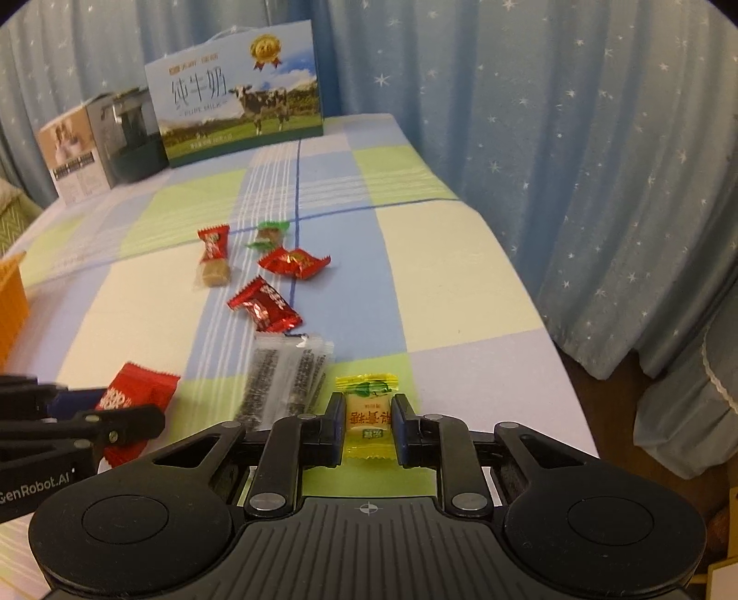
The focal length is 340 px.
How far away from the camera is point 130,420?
13.3cm

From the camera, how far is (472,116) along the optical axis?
0.611 meters

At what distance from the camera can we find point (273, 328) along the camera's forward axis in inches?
8.70

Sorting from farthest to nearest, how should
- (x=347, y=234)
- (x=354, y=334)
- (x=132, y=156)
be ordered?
(x=132, y=156) → (x=347, y=234) → (x=354, y=334)

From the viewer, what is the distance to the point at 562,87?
51.5cm

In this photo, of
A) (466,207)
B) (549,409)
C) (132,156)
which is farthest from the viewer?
(132,156)

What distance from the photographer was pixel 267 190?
0.372 m

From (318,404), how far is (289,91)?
0.482 metres

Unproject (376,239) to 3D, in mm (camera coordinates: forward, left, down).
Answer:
(291, -7, -68)

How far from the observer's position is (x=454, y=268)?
0.261 m

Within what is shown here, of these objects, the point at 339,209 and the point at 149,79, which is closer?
the point at 339,209

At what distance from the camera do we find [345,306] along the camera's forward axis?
0.790 feet

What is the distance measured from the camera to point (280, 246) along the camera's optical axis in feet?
0.957

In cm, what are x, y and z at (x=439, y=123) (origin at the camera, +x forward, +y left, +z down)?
(62.6, -14.9, -40.7)

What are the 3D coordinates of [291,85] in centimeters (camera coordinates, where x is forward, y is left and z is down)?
(43.3, 11.7, -35.9)

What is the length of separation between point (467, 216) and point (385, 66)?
1.596 feet

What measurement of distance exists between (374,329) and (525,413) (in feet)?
0.355

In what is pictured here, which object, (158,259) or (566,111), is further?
(566,111)

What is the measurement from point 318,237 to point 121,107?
0.477 m

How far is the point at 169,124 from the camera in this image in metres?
0.431

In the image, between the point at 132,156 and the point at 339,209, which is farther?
the point at 132,156

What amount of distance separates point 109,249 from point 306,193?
257mm

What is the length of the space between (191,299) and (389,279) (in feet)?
0.531
